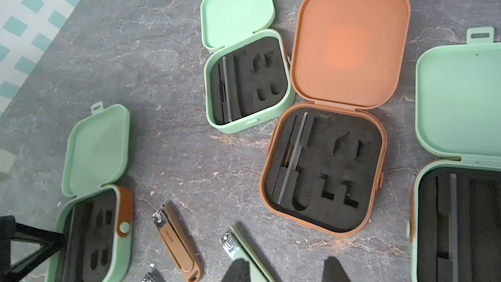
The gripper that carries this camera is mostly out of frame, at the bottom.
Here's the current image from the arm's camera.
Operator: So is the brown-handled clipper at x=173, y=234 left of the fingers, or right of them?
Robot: Left.
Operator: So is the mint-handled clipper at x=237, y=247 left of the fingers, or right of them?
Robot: Left.
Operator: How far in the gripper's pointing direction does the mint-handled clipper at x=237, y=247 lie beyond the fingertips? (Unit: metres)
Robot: Roughly 0.116m.
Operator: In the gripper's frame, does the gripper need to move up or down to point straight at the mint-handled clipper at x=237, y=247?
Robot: Down.
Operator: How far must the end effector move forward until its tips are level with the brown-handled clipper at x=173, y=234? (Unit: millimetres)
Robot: Roughly 138mm.
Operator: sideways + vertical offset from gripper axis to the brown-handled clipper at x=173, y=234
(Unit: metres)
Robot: 0.122m to the left and 0.125m down.
